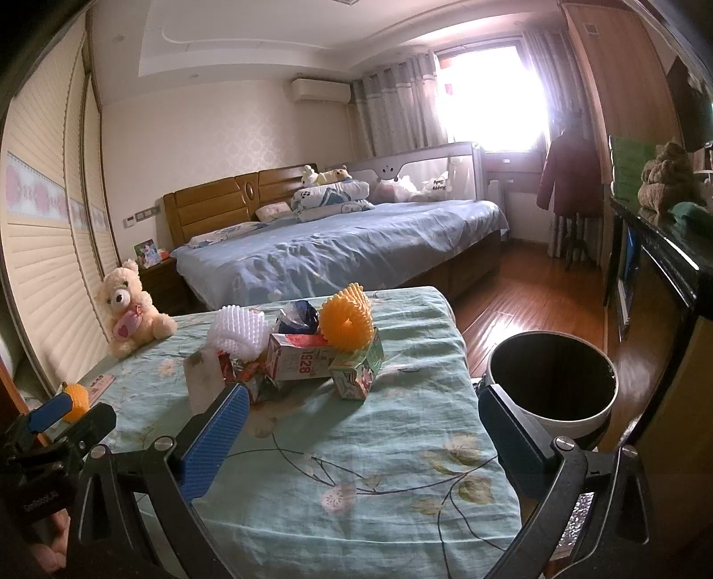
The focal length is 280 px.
(1) Is the point at (169,110) more in the foreground than the point at (564,310)? Answer yes or no.
Solution: No
(2) Please determine whether the point at (465,273) is closer to the camera than the point at (460,501). Answer yes or no.
Solution: No
(3) Relative to the camera, is the small green carton located at (356,371) farther off than the round bin located at (553,378)? Answer yes or no.
Solution: No
(4) Would you say the point located at (302,362) sits under 62 cm away from the camera? Answer yes or no.
Solution: Yes
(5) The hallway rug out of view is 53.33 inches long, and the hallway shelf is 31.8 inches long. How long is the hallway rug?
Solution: The hallway rug is 53.33 inches long.
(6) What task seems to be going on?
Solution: Clearing items into a bin
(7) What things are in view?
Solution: Bed, teddy bear, boxes, spiky items, bin, curtains, window
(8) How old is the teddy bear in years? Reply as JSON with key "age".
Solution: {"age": "can't tell from the photo"}
